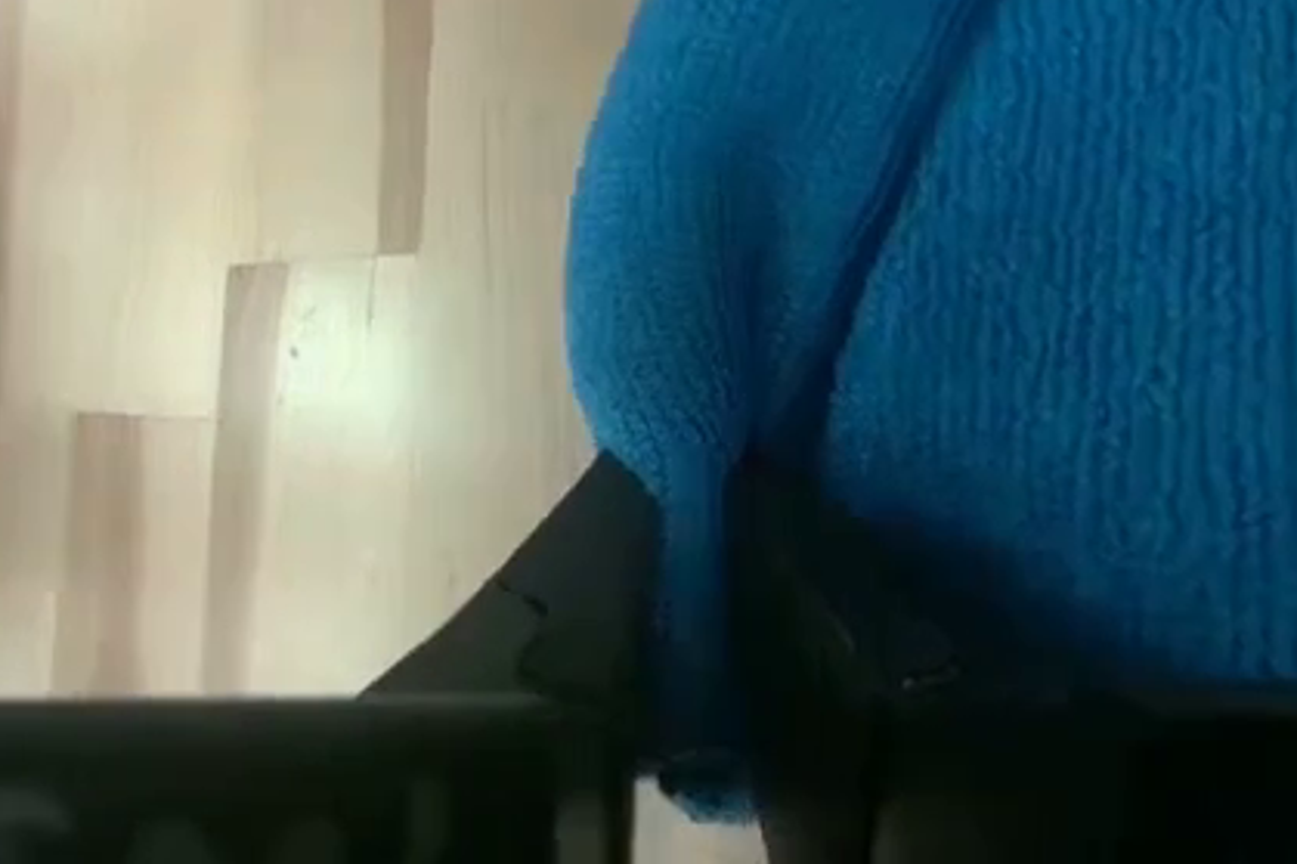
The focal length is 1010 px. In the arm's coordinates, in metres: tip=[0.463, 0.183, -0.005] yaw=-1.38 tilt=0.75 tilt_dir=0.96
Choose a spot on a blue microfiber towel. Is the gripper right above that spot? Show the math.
Blue microfiber towel: at (1063, 246)
Going straight down, the gripper lands at: (700, 481)
Error right in the image ≈ 0.041 m
Error up in the image ≈ 0.022 m
Image right, in the arm's axes = (cos(yaw), sin(yaw)) = (cos(-1.38), sin(-1.38)) = (0.190, -0.982)
Image up, in the arm's axes = (-sin(yaw), cos(yaw)) = (0.982, 0.190)
Move = error right × image right + error up × image up = 0.041 × (0.190, -0.982) + 0.022 × (0.982, 0.190) = (0.029, -0.036) m
New position = tip + move = (0.463, 0.183) + (0.029, -0.036) = (0.492, 0.147) m
Length of the move = √(0.029² + (-0.036)²) = 0.046 m
Lined up (within 0.02 m)? 0.046 ≥ 0.02, so no
